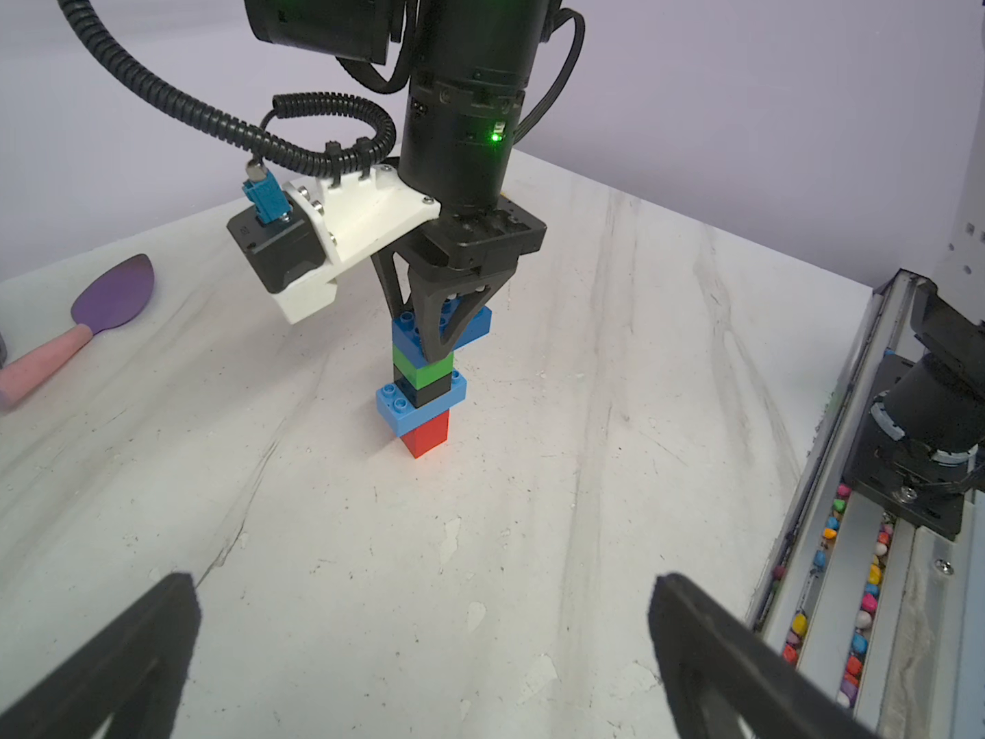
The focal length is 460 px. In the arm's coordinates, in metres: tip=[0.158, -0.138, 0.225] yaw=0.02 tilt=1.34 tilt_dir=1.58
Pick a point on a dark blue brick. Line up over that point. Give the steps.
Dark blue brick: pixel (476, 329)
Spot straight below the gripper: below the picture
Gap right in the picture ≈ 0.033 m
Gap up in the picture ≈ 0.209 m
Picture right, in the arm's axes = (cos(yaw), sin(yaw)) = (cos(0.02), sin(0.02)) = (1.000, 0.020)
Picture up, in the arm's axes = (-sin(yaw), cos(yaw)) = (-0.020, 1.000)
Move = gap right × picture right + gap up × picture up = 0.033 × (1.000, 0.020) + 0.209 × (-0.020, 1.000) = (0.029, 0.210) m
Target = tip + move = (0.158, -0.138) + (0.029, 0.210) = (0.187, 0.072) m
Distance to move = √(0.029² + 0.210²) = 0.212 m
Lined up before the move (within 0.02 m)? 0.212 ≥ 0.02, so no
